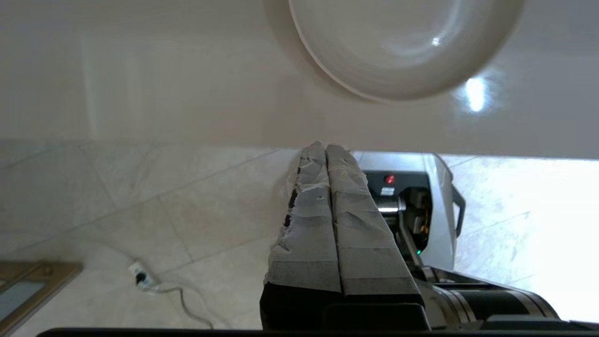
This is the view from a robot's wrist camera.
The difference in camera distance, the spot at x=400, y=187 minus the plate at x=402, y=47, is 29.8 in.
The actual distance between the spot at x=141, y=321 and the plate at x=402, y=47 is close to 63.9 in.
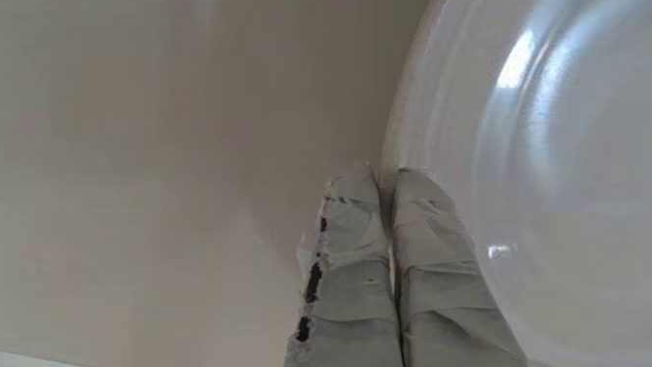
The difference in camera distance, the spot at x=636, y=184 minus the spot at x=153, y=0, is 1.7 in.
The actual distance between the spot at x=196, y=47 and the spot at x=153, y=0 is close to 0.5 in.
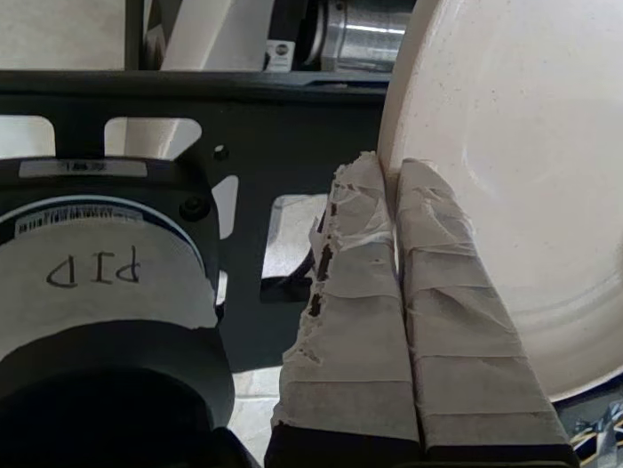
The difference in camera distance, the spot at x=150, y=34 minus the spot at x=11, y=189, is 17.8 in.
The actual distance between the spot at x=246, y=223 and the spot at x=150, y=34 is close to 18.6 in.
